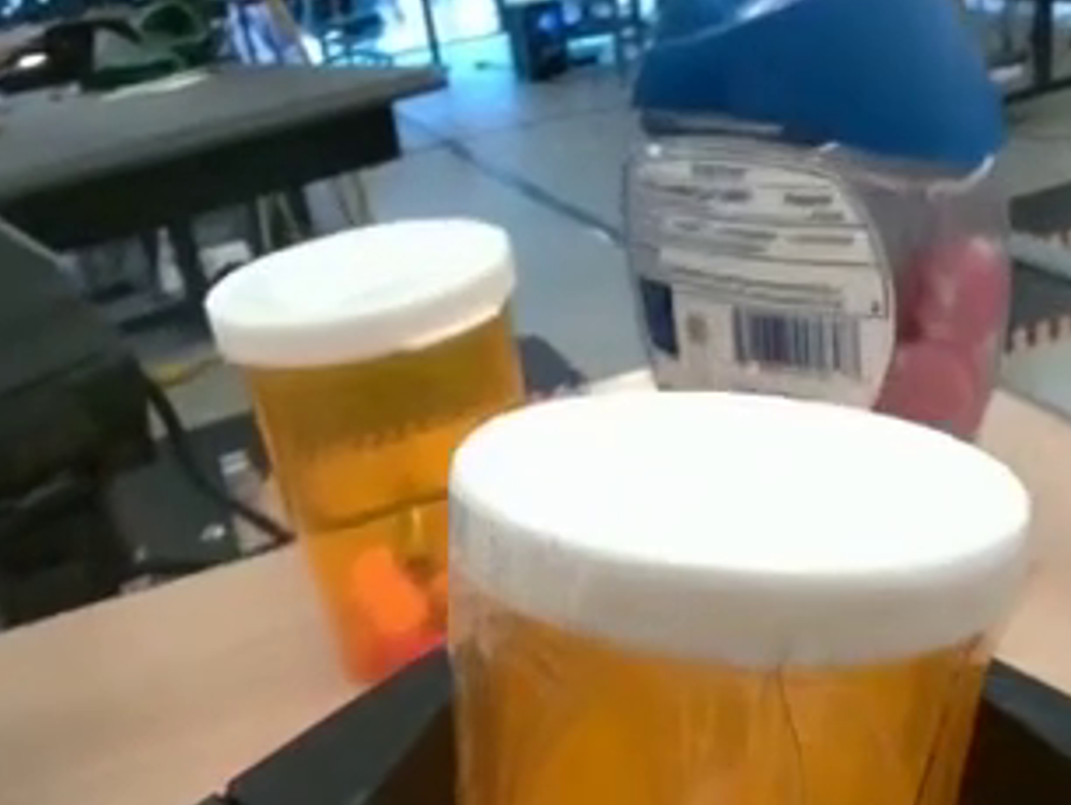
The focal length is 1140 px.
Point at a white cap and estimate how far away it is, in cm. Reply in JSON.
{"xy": [750, 530], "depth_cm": 8.5}
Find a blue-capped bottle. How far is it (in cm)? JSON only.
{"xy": [813, 204], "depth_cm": 18.3}
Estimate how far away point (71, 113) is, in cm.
97.6
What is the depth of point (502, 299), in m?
0.167
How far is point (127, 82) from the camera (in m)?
1.129
